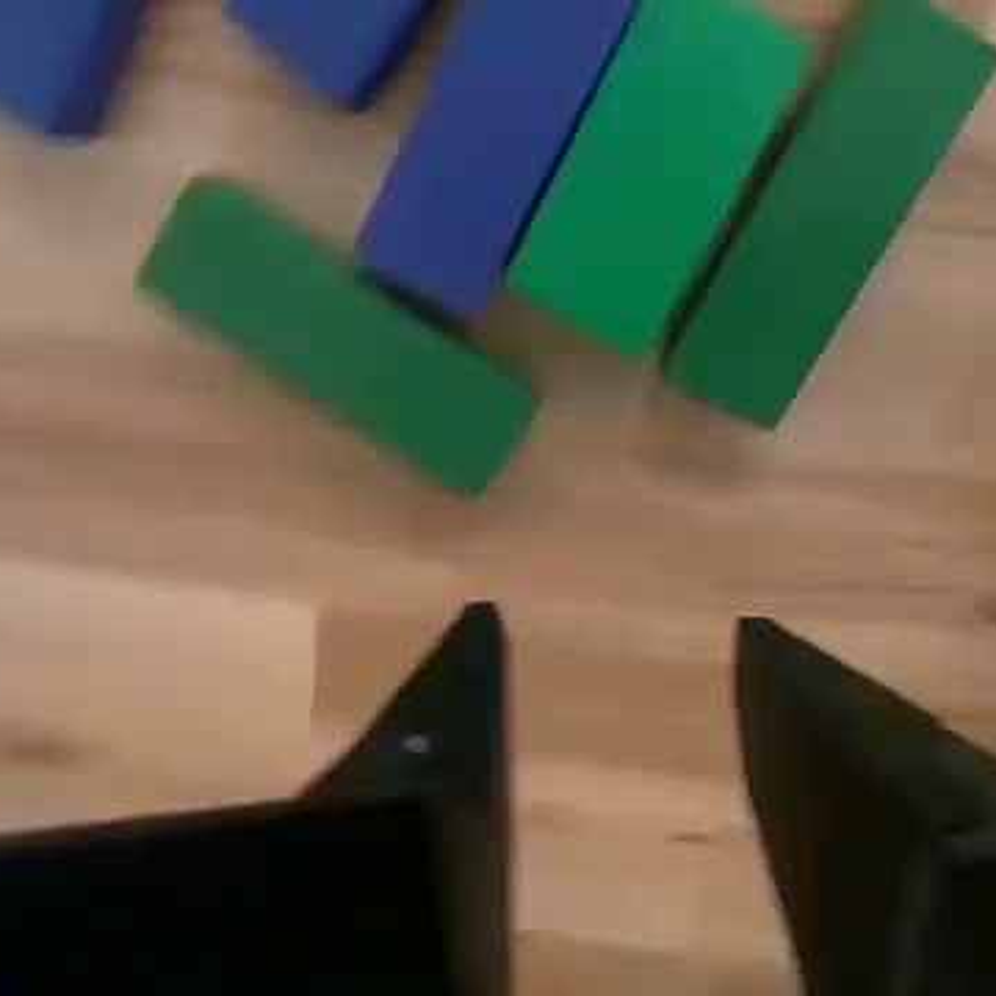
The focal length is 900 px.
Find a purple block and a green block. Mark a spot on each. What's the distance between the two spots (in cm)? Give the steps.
Purple block: at (485, 139), depth ≈ 15.5 cm
Green block: at (341, 333), depth ≈ 16.8 cm
Gap across the image ≈ 4.2 cm
Depth gap = 16.8 − 15.5 = 1.3 cm
Straight-line distance = √(gap across the image² + depth gap²) = √(4.2² + 1.3²) = 4.4 cm
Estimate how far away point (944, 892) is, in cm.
5.5
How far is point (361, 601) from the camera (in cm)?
20.5
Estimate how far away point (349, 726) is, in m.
0.216
